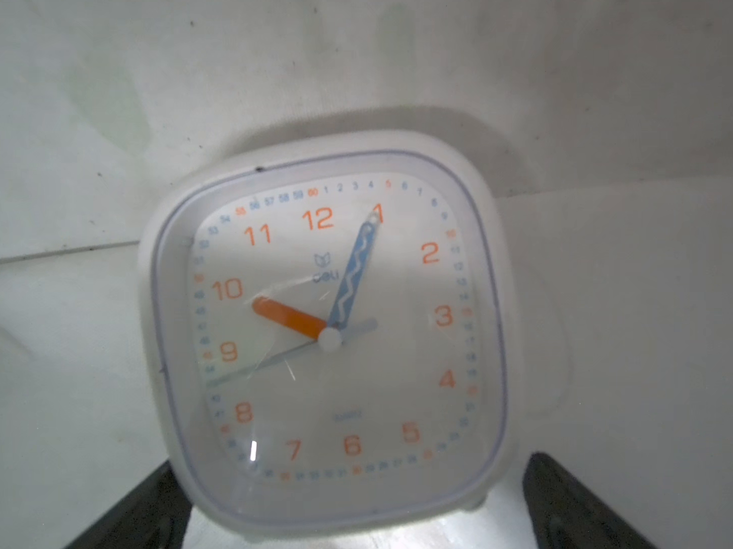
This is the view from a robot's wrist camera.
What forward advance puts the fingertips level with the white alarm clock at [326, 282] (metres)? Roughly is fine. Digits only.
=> 0.02
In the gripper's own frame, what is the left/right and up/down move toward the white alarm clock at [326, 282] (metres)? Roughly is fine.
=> left by 0.01, up by 0.05
